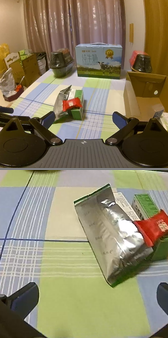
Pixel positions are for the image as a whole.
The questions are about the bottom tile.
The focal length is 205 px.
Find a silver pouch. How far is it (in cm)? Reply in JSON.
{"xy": [112, 238], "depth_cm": 30.2}
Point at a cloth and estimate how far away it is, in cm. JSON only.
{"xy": [75, 302], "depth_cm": 26.7}
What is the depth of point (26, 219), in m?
0.37
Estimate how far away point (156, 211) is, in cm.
33.7
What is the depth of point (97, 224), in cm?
32.6
